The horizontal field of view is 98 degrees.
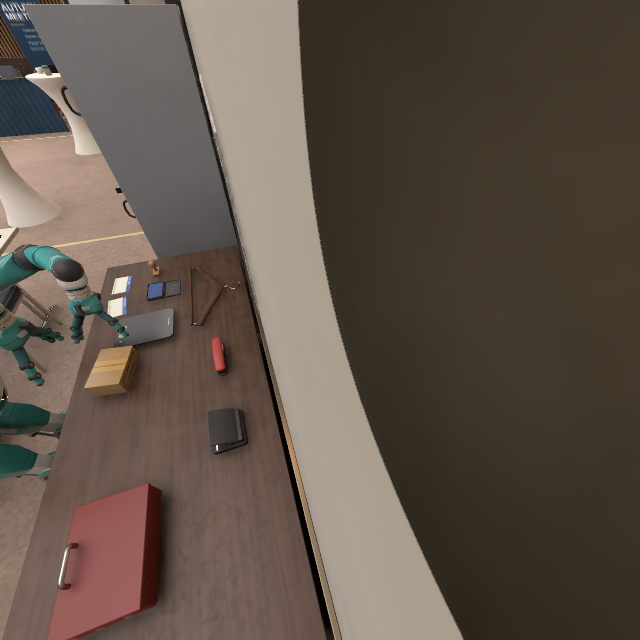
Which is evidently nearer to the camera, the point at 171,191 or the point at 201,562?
the point at 201,562

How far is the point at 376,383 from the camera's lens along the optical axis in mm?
447

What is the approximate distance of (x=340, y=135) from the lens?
356 mm

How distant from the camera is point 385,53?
0.235 meters

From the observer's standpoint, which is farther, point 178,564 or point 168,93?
point 168,93

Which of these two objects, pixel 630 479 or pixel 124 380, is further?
pixel 124 380

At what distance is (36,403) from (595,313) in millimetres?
2778

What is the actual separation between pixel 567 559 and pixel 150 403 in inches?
42.01

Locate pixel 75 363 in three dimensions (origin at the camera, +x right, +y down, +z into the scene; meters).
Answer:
(-1.862, 0.331, 2.102)

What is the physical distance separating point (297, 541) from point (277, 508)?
9.0cm

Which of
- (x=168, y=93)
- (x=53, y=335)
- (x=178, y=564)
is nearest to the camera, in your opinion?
(x=178, y=564)

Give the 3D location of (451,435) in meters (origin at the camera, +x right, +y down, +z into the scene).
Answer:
(0.132, 0.116, 0.277)

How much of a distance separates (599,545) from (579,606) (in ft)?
0.209

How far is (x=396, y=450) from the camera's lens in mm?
433

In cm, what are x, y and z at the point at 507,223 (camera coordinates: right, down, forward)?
(11.3, -5.8, 16.6)

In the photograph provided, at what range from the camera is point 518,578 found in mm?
232

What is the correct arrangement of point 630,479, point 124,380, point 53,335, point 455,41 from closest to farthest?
point 630,479
point 455,41
point 53,335
point 124,380

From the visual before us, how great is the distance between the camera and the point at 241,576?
65.4 centimetres

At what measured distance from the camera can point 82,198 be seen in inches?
154.40

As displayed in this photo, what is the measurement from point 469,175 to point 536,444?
0.605 feet

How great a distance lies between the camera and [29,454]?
1.158 m

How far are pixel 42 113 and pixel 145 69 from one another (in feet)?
24.983

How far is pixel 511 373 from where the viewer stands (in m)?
0.189
